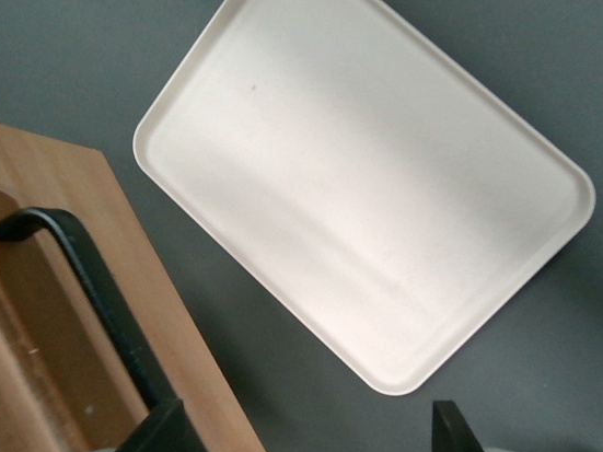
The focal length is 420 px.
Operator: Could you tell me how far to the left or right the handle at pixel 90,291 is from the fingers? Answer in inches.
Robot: 3.5 in left.
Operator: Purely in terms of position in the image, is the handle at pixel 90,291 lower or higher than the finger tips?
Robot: Higher.
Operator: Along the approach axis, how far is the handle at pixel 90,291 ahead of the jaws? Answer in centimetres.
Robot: Approx. 2.1 cm.
